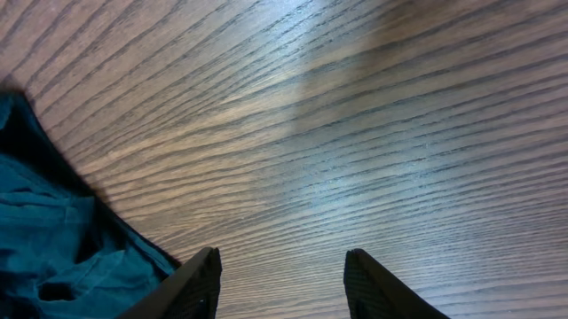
Estimate how far from the lens point <291, 164> is.
[a] 14 inches
[b] 6 inches
[c] 9 inches
[d] 4 inches
b
Estimate the camera's range to point <365, 66>.
[a] 3 inches
[b] 5 inches
b
Determine whether point <109, 19> or point <66, 237> is closer to the camera.
[a] point <66, 237>
[b] point <109, 19>
b
distance point <365, 66> and point <444, 223>
[a] 8 inches
[b] 17 inches
[c] 2 inches
[d] 4 inches
d
What's the distance between point <66, 237> and point <551, 149>?
[a] 7 inches
[b] 13 inches
[c] 4 inches
[d] 22 inches
b
What's the distance from my viewpoint to point <484, 12>?
[a] 7 inches
[b] 4 inches
b
